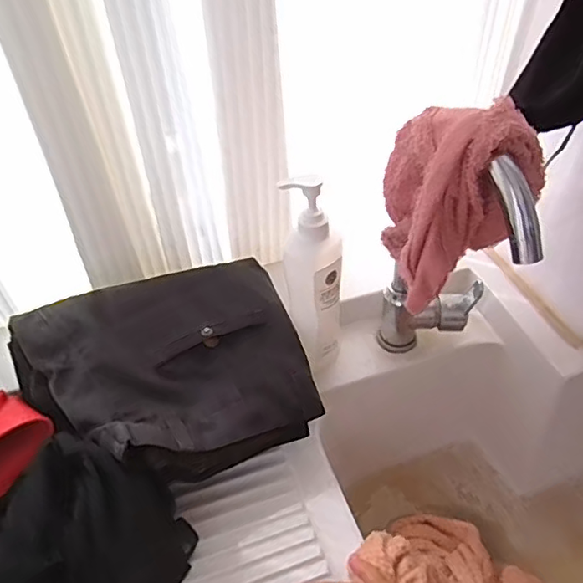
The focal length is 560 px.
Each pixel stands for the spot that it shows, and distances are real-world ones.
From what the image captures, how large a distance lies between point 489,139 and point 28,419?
46.0cm

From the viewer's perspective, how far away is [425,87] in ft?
2.235

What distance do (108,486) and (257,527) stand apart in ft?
0.512

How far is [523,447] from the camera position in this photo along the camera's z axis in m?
0.732

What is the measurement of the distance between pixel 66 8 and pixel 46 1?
0.047 feet

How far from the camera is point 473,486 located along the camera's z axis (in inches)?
28.16

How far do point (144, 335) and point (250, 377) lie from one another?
0.113 m

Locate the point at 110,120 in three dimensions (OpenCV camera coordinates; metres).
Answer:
(-0.166, -0.160, 0.549)

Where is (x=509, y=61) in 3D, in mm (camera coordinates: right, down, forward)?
(258, -269, 639)

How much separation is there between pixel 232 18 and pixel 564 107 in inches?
12.11

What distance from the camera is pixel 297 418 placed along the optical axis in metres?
0.552

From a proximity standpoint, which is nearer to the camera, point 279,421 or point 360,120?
point 279,421

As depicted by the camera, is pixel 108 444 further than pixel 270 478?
No

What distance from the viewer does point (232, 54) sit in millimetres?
524

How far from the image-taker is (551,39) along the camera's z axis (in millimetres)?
486

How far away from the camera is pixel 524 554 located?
669 millimetres

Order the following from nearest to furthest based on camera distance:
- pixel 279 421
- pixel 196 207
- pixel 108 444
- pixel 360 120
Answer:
pixel 108 444 → pixel 279 421 → pixel 196 207 → pixel 360 120

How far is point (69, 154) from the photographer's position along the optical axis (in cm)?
53.8

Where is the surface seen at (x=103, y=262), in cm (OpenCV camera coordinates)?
(-20.5, -3.1, 65.0)

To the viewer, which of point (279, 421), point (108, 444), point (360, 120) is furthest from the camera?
point (360, 120)

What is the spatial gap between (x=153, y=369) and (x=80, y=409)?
7.3 centimetres

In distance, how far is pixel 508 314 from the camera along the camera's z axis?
66.7 cm

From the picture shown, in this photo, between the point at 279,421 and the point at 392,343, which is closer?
the point at 279,421
